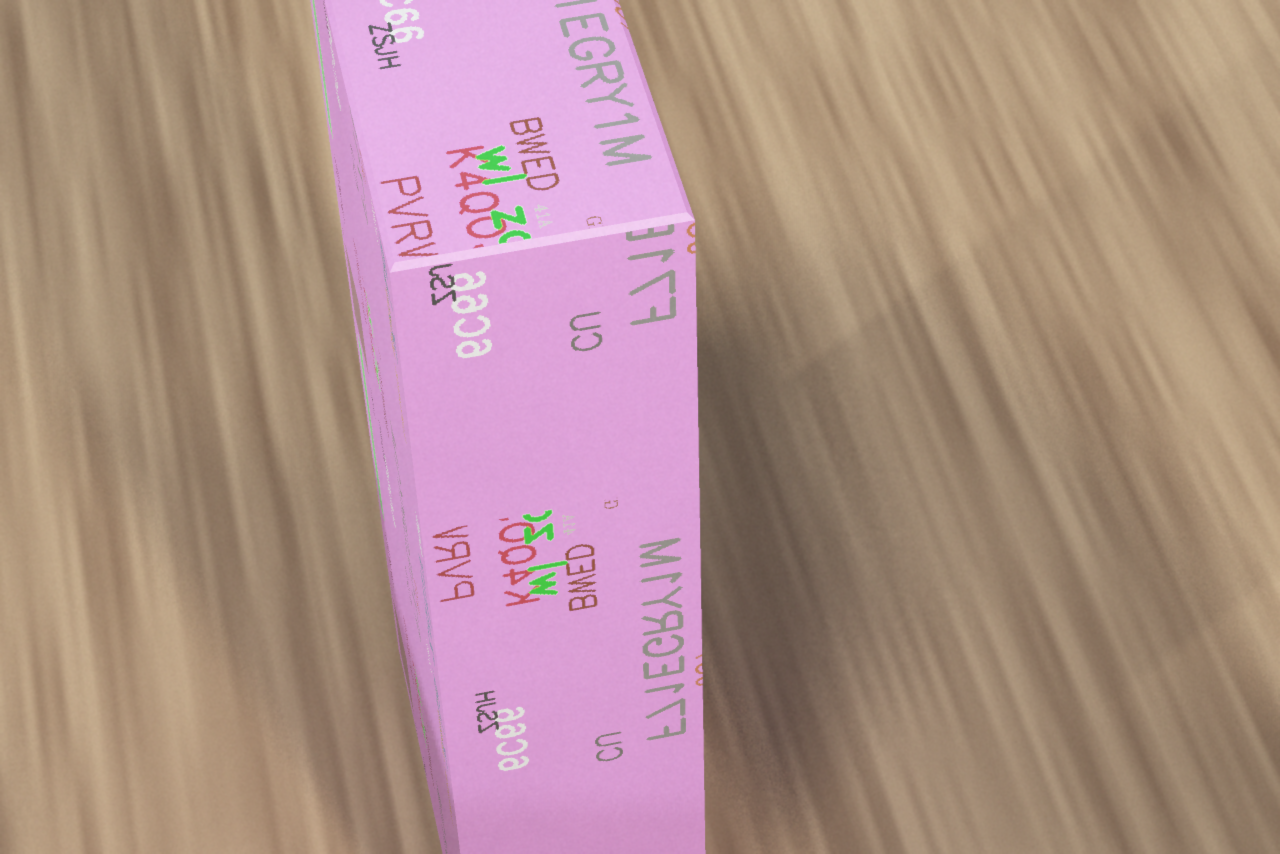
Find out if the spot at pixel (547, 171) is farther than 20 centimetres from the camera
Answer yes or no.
Yes
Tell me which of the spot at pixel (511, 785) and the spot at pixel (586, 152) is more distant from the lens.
The spot at pixel (511, 785)
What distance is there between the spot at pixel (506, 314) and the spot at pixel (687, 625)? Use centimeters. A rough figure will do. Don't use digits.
Seven centimetres
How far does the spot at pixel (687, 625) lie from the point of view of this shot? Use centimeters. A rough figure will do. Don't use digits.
Forty-two centimetres
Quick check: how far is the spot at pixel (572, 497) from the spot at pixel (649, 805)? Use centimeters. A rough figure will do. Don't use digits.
Seven centimetres
